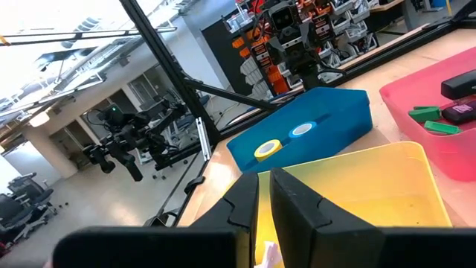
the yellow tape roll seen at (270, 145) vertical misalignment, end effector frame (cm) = 14.7 down
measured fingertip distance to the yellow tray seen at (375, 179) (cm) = 23.5
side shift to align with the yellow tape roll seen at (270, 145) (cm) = 5.6 to the right
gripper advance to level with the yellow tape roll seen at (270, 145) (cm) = 38.5
